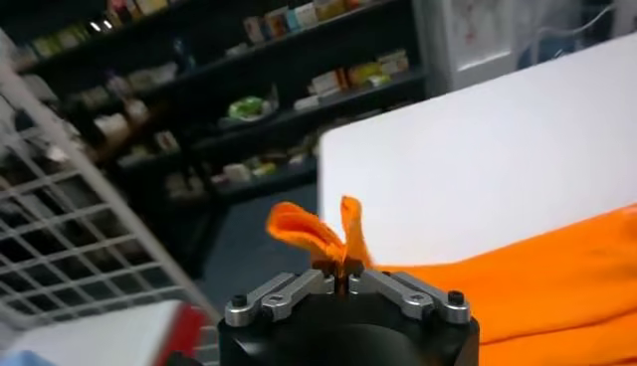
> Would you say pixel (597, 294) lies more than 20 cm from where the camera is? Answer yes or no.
yes
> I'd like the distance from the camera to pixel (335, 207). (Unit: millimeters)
Approximately 465 mm.
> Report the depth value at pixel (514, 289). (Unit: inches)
It's 11.1 in away.
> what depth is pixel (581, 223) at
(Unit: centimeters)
30.7 cm, roughly.
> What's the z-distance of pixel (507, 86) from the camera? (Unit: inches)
Somewhere near 22.5 in.
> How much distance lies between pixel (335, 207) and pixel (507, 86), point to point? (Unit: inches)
Roughly 15.1 in.
